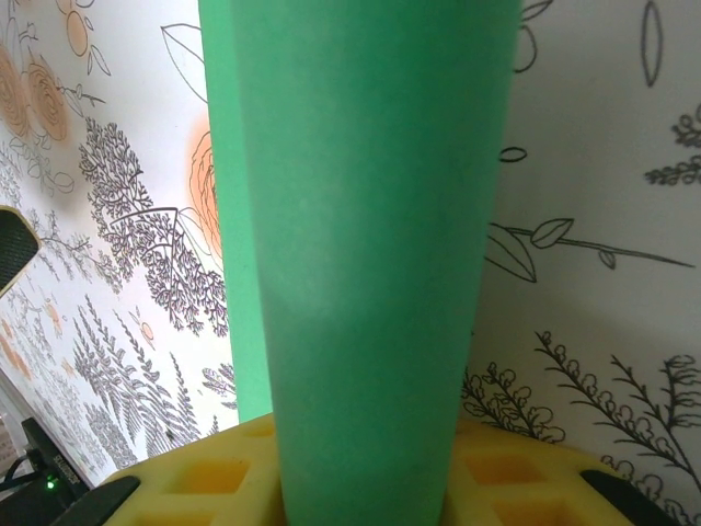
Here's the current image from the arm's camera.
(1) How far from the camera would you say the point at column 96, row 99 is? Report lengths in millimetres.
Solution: 129
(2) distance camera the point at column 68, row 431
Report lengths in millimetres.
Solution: 349
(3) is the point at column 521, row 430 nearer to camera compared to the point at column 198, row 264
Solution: yep
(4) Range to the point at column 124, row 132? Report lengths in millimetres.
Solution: 125
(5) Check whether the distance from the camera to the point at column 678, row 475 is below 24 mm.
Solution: nope
